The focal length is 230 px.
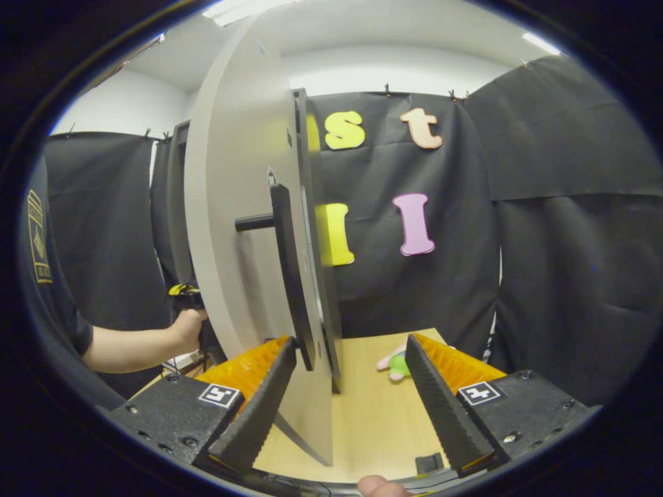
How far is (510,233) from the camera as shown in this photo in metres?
0.80

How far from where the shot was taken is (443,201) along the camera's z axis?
0.92 meters

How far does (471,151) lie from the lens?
0.86 meters

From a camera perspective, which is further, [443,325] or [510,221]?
[443,325]

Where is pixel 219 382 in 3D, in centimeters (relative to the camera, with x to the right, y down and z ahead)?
(-5.3, 6.9, 7.5)

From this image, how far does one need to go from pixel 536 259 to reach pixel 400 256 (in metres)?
0.65

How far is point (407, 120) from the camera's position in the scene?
0.89m

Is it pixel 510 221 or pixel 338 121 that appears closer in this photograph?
pixel 510 221

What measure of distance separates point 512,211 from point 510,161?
0.893 feet

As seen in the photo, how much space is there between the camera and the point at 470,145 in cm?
86.0

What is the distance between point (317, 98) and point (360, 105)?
23.5 cm

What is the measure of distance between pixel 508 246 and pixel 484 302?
14.52 inches

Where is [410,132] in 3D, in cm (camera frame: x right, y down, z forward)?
(37.3, -64.5, 89.4)

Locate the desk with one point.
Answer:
[372,414]

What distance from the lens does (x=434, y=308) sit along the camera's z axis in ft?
3.20

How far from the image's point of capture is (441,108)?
0.85m

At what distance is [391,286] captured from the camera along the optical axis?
3.188 feet

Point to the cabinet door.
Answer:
(235, 228)

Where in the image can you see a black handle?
[284, 269]
